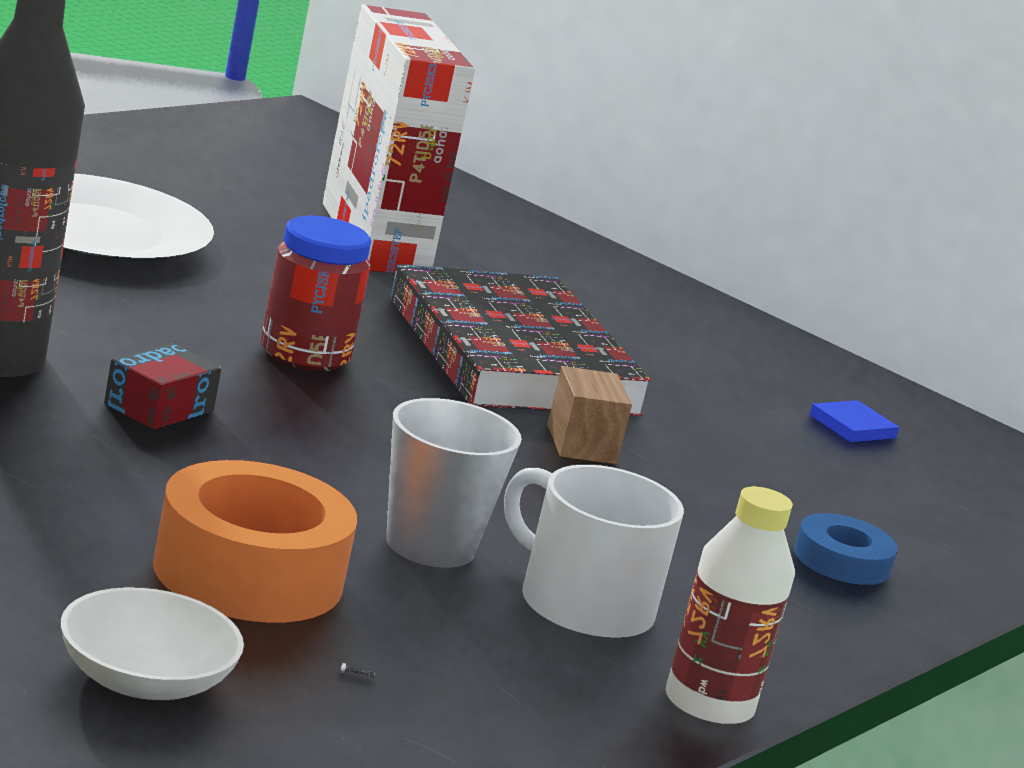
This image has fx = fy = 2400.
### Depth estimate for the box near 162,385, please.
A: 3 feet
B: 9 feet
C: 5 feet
C

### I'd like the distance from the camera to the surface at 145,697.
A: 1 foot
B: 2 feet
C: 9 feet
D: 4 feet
D

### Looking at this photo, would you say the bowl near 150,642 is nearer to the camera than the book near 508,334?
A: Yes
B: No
A

